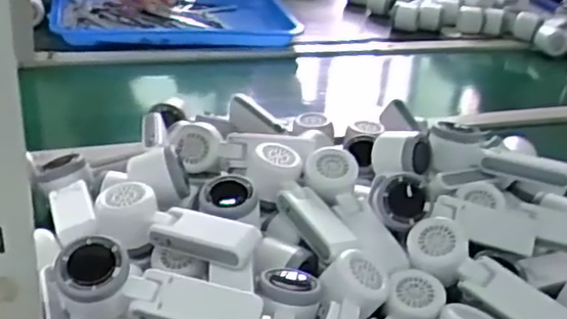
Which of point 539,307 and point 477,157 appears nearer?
point 539,307

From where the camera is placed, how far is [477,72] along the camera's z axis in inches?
60.45

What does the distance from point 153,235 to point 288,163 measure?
0.581 ft

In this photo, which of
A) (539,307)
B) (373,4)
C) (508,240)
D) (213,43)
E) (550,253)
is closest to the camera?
(539,307)

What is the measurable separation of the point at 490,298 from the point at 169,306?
0.299 m

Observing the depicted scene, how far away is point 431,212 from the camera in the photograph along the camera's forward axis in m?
0.680

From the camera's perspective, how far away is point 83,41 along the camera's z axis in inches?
47.79

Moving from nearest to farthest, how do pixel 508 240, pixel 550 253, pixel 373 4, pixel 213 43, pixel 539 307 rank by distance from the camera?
1. pixel 539 307
2. pixel 508 240
3. pixel 550 253
4. pixel 213 43
5. pixel 373 4

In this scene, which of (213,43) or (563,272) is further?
(213,43)

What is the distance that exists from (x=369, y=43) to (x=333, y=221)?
764mm

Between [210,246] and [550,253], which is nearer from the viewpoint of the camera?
[210,246]

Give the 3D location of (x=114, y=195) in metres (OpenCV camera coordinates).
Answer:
(-0.163, 0.035, 0.658)

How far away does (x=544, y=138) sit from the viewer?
1.156m

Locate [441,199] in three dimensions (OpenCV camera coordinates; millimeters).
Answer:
(166, 42, 704)

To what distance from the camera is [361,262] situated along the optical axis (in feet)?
2.057

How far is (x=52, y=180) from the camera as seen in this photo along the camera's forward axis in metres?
0.755

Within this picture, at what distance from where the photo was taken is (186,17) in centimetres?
134.3

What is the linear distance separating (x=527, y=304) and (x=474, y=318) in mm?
50

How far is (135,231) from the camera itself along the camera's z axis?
644 millimetres

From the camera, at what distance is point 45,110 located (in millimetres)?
1643

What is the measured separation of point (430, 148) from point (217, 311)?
0.346 meters

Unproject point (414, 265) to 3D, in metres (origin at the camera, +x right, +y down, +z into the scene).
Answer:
(0.127, 0.103, 0.656)

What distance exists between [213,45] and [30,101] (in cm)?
33.6
